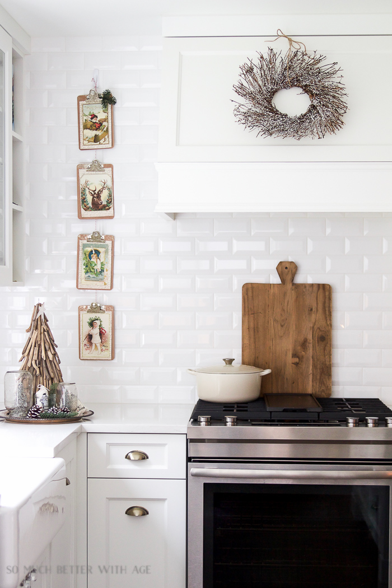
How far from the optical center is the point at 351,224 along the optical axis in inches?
87.0

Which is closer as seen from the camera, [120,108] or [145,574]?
[145,574]

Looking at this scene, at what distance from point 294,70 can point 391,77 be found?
381 mm

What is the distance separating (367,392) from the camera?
2205 millimetres

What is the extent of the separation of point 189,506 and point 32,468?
1.92 feet

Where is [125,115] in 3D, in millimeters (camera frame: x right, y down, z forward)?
(-324, -816, 2244)

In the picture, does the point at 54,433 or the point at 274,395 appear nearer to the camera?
the point at 54,433

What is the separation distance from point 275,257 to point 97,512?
1.28 meters

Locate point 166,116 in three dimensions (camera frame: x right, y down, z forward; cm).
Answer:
(-12, -68, 190)

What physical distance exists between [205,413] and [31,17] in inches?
70.0

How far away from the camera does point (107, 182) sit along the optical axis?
7.36 ft

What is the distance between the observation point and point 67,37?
2252mm

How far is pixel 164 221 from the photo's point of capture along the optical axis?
224cm

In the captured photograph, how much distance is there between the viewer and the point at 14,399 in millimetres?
1953

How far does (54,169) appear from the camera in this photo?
2271mm

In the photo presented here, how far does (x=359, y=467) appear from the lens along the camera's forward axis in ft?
5.51

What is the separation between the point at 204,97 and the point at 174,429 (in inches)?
50.0

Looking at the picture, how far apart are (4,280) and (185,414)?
0.93 meters

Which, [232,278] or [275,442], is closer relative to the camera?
[275,442]

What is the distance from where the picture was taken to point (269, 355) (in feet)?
7.23

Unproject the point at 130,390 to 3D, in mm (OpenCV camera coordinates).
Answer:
(-302, 440, 2250)
